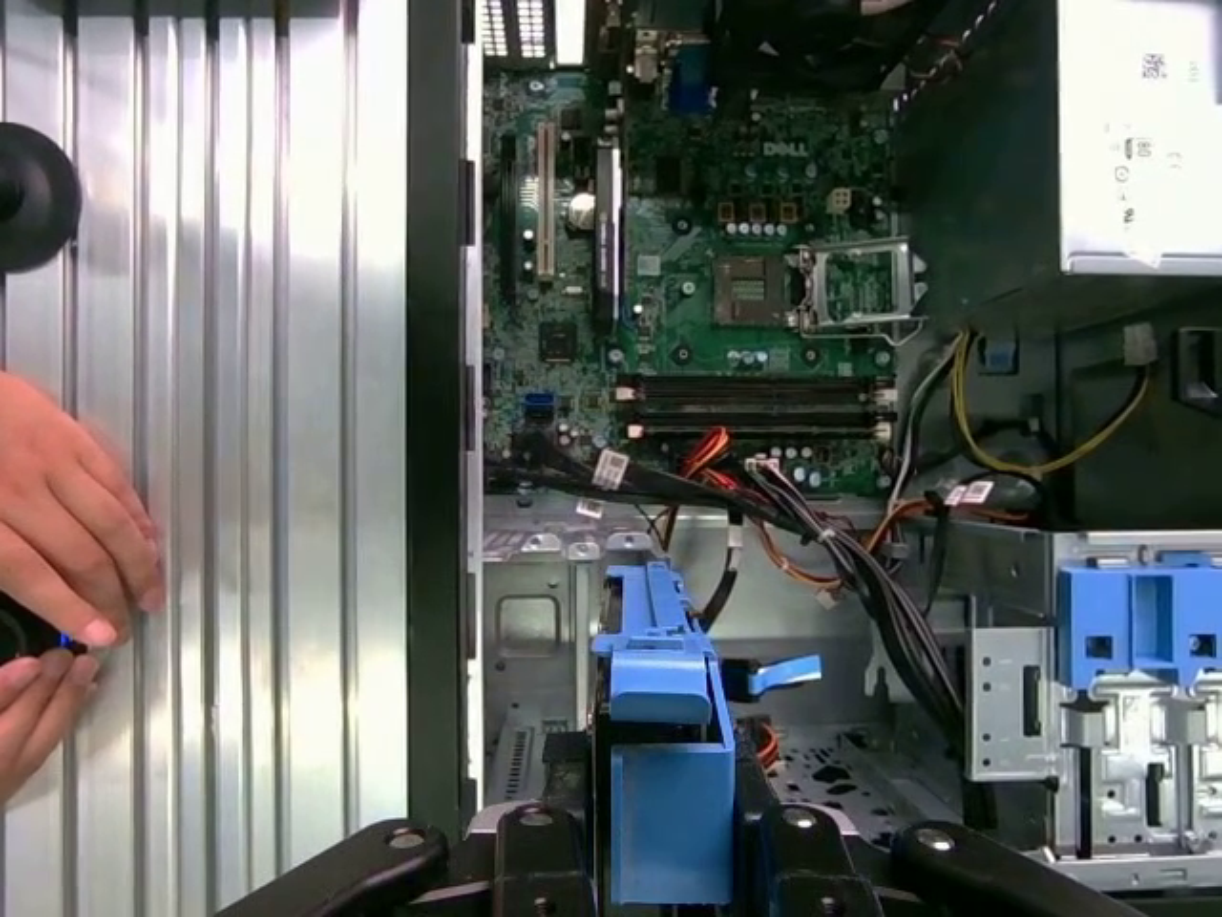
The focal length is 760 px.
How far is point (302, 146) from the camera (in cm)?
43.9
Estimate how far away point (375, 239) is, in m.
0.44
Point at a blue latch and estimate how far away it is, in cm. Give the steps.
Position in the image: (1148, 619)
Edge pixels: (1137, 565), (1141, 670)
Size in the image = √((1141 - 1137)² + (670 - 565)²) = 105 px
Actual size ≈ 4.1 cm
Distance = focal length · actual size / size in the image = 760 · 4.1 / 105 = 29.7 cm
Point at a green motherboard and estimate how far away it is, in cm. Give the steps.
Position in the image: (739, 199)
Edge pixels: (690, 115), (690, 436)
Size in the image = 436 - 115 = 321 px
Actual size ≈ 18.7 cm
Distance = focal length · actual size / size in the image = 760 · 18.7 / 321 = 44.3 cm
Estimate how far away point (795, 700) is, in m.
0.45
